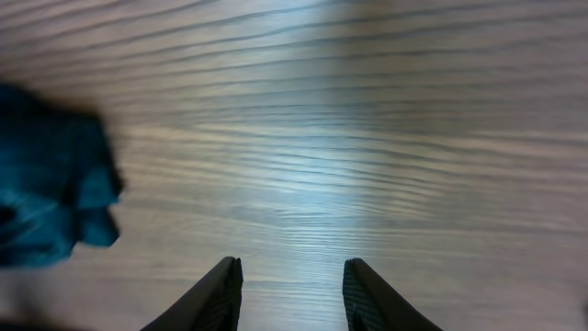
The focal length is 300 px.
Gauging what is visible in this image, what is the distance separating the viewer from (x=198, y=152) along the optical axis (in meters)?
0.216

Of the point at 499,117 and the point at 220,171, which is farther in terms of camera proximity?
the point at 220,171

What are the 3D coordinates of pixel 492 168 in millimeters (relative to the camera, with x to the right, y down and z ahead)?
(124, 3, 182)

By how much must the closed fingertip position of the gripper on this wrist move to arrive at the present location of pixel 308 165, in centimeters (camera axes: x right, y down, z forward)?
(1.2, -3.4, 11.1)

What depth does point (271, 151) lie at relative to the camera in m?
0.205

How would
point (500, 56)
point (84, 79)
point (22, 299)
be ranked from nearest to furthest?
point (500, 56), point (84, 79), point (22, 299)

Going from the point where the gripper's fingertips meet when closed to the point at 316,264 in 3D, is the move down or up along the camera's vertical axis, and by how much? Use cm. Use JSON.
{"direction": "down", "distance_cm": 5.4}

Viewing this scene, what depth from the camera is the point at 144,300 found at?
1.191 ft

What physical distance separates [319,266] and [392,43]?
0.191 meters

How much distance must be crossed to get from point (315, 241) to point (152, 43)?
184mm

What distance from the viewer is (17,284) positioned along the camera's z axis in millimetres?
404

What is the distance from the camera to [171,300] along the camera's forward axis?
0.351 meters

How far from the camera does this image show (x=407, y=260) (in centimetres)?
24.0

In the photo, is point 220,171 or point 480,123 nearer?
point 480,123

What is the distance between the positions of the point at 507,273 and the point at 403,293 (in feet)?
0.271

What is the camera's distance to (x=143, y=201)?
0.259 m

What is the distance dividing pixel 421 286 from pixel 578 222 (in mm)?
119

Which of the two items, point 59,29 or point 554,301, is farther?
point 554,301

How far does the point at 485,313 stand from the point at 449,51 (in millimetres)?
237

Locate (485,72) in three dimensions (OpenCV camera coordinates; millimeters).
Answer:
(100, -47, 152)

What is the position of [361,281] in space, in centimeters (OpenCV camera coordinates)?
(1.8, 2.9, 7.4)

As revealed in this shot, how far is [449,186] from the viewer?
7.64 inches

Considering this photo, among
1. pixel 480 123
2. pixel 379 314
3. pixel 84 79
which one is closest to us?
pixel 379 314

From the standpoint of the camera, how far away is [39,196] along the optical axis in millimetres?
177

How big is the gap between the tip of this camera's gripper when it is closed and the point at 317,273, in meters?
0.189

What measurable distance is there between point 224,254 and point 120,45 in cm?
19.1

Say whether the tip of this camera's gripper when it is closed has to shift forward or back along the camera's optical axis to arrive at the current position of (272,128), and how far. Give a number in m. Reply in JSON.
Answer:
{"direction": "forward", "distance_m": 0.099}
